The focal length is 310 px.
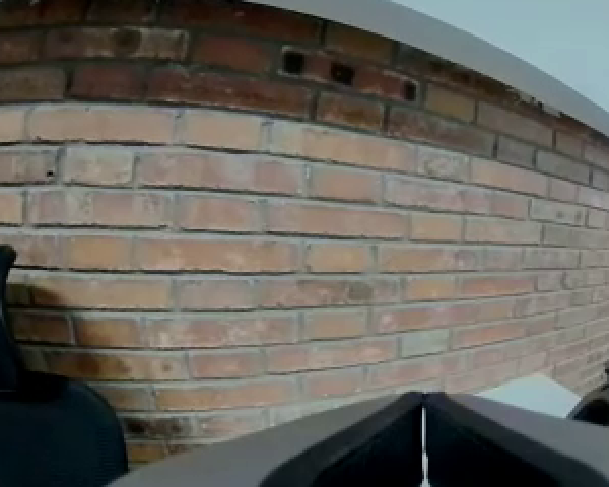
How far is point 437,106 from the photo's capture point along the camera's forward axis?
47.9 centimetres

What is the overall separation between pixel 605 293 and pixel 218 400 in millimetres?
1101

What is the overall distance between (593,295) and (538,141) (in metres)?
0.545

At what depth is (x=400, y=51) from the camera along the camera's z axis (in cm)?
45.2

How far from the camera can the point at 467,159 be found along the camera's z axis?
505 mm

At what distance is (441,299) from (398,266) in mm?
122

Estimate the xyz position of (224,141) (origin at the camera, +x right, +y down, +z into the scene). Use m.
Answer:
(-0.119, -0.145, 0.448)

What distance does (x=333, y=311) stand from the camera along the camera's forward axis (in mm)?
513

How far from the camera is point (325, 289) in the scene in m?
0.506

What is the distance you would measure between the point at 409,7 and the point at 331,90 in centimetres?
17.3

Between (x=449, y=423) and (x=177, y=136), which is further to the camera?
(x=177, y=136)

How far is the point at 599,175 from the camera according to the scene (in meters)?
0.566

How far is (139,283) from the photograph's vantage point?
1.516 ft

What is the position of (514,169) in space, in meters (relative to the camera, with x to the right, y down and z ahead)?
(0.425, -0.162, 0.524)

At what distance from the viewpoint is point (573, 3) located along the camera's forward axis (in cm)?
32.7

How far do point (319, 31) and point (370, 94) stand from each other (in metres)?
0.128

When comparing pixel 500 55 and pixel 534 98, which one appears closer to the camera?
pixel 500 55

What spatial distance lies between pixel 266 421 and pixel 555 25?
2.834 feet

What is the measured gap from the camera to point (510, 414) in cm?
7.2

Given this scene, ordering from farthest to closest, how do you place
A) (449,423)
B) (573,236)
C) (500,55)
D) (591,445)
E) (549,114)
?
(573,236)
(549,114)
(500,55)
(449,423)
(591,445)

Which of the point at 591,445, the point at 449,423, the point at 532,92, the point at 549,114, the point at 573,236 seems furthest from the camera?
the point at 573,236

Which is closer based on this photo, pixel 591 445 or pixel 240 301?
pixel 591 445

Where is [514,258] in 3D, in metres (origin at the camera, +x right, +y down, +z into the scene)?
(0.453, 0.034, 0.561)
